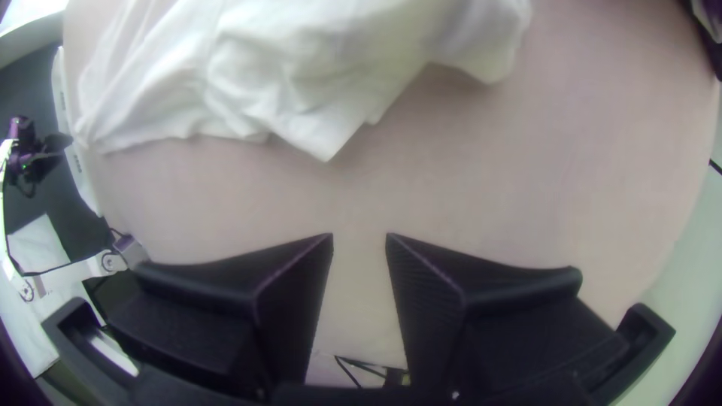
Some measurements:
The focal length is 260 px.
- Determine whether the point at 484,213 or the point at 568,69 is closer to the camera. Answer in a sentence.
- The point at 568,69 is in front.
- In this image, is the point at 256,212 over 10cm away from the camera? (Y/N)
- Y
- What distance is the point at 401,111 from the camera at? Report lengths in cm. Answer in a sentence.
- The camera is 14.7cm from the point at 401,111.
- distance camera the point at 473,89
Report lengths in cm. Answer in a sentence.
- That's 12.9cm.
- What's the distance to the point at 492,131 from the camera position? Report lengths in cm. Tell me briefly.
- About 13.7cm from the camera.
